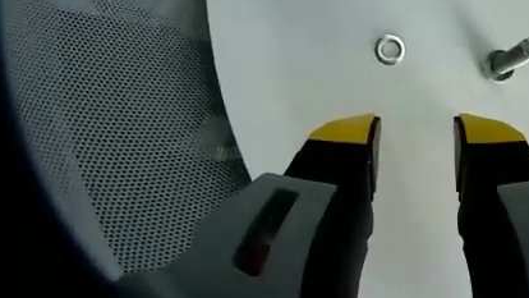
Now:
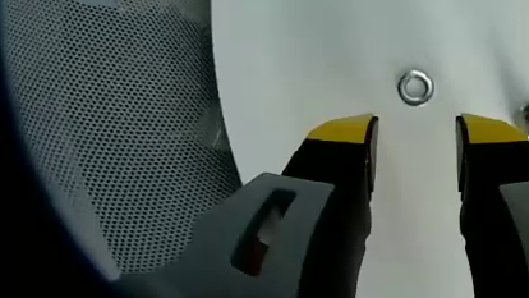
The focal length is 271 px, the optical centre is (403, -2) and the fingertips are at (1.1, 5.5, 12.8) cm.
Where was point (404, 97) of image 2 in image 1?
[381, 58]
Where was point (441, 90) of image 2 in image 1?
[412, 50]
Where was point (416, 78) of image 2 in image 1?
[390, 42]
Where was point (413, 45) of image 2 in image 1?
[385, 15]
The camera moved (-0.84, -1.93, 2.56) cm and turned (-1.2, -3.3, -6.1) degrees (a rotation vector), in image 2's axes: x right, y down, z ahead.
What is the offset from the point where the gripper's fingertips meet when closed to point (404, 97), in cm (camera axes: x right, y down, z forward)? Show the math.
In image 1: (381, 58)
Lens distortion: too large to triangulate
Estimated depth ~ 14.1 cm
Right of the camera ~ 0.1 cm
Down from the camera ~ 5.4 cm
Offset = (right, down, depth) - fingertips = (0.1, 5.4, 14.1) - (1.1, 5.5, 12.8) = (-1.0, -0.1, 1.3) cm
Would the fingertips close on that exact spot? maybe
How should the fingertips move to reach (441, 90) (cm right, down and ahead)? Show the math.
In image 1: (412, 50)
Lens distortion: too large to triangulate
Estimated depth ~ 14.2 cm
Right of the camera ~ 2.1 cm
Down from the camera ~ 5.0 cm
Offset = (right, down, depth) - fingertips = (2.1, 5.0, 14.2) - (1.1, 5.5, 12.8) = (1.0, -0.5, 1.4) cm
Would the fingertips close on that exact spot? maybe
